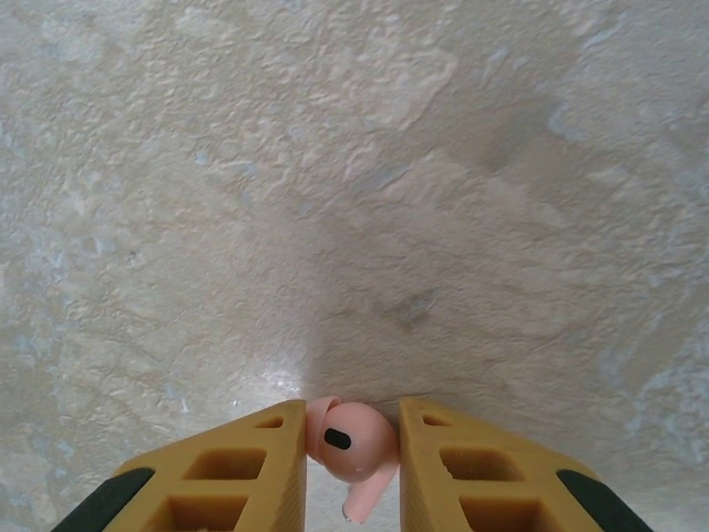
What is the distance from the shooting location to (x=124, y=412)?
0.118 metres

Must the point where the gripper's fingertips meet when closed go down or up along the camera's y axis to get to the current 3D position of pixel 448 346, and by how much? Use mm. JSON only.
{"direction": "up", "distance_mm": 17}

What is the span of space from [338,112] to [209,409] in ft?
0.255

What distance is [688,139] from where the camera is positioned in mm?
69

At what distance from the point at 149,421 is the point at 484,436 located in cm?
8.9

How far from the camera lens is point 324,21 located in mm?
80

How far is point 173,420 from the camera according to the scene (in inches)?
4.47

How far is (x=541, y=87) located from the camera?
0.239 feet

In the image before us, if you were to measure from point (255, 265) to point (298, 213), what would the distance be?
0.016 meters

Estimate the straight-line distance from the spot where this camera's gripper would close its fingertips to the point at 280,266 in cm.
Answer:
3.7

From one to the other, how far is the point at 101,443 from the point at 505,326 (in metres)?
0.115

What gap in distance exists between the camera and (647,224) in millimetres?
74

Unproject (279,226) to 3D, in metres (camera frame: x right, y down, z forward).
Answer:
(-0.015, -0.008, 0.092)

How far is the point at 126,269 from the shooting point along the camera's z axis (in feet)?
0.347

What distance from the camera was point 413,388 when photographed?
0.304 feet

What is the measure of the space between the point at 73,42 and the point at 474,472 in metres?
0.119

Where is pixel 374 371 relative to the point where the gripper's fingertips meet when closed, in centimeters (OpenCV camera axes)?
(0.4, -1.0, 0.0)

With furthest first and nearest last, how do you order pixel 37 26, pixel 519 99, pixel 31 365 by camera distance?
1. pixel 31 365
2. pixel 37 26
3. pixel 519 99

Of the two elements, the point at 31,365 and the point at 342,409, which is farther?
the point at 31,365

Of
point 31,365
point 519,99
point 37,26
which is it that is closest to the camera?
point 519,99

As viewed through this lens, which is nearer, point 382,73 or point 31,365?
point 382,73

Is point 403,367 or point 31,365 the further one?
point 31,365

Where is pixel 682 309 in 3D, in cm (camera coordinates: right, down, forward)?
(5.8, 0.8, 7.5)

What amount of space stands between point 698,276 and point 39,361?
6.17 inches

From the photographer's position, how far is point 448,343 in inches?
3.47

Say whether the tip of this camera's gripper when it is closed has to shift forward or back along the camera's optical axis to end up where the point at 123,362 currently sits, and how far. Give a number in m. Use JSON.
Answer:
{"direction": "forward", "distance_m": 0.019}

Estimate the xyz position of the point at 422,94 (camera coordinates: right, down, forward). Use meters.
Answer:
(0.013, -0.030, 0.078)
